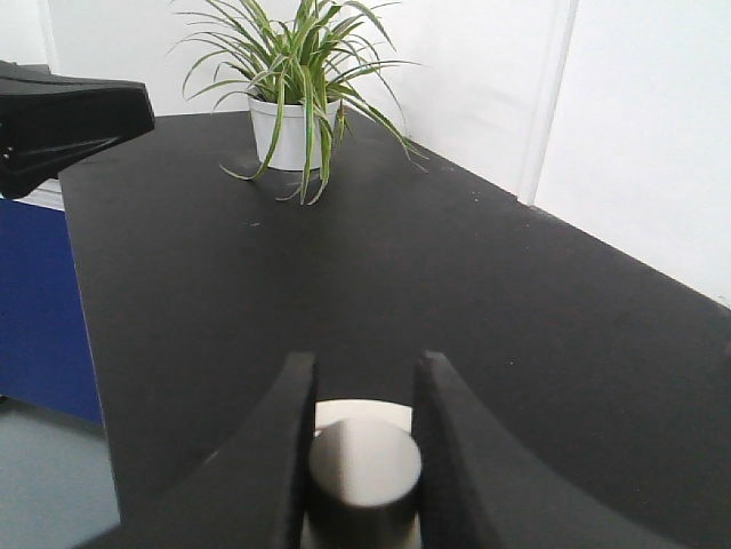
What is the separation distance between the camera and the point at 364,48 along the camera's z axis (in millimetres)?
1310

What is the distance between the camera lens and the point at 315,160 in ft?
3.46

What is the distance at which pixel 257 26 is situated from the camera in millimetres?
1006

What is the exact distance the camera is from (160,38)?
1.23 m

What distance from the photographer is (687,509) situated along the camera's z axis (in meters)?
0.47

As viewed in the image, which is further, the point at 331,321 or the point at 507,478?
the point at 331,321

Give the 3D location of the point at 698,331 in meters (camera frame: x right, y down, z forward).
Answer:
(0.417, 0.094, 0.718)

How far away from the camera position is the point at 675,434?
21.71 inches

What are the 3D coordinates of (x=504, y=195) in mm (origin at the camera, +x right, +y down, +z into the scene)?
(258, -115, 1059)

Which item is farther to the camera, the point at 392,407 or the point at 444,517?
the point at 392,407

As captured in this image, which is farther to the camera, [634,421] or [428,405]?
[634,421]

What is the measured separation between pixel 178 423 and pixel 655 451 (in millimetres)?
434

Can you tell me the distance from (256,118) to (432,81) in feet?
1.29

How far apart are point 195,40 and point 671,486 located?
3.962 feet

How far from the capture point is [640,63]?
791mm

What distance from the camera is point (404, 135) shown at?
1.33 meters

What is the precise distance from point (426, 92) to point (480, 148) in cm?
20.6
